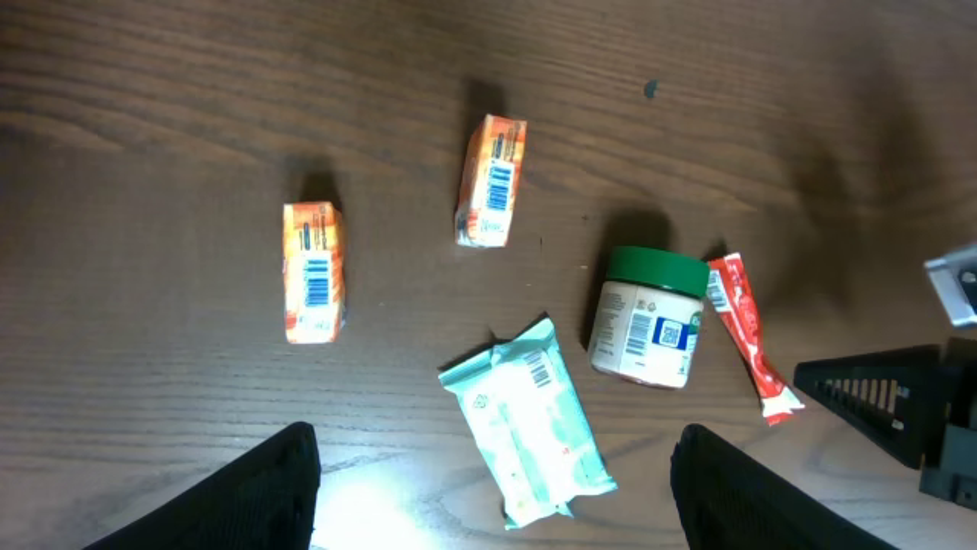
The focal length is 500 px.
Would turning the camera right swing it away from or toward the green-lidded jar? toward
Someone facing the camera is told to glance toward the green-lidded jar. With 12 o'clock straight ahead, should they glance nearer 9 o'clock or 3 o'clock? 9 o'clock
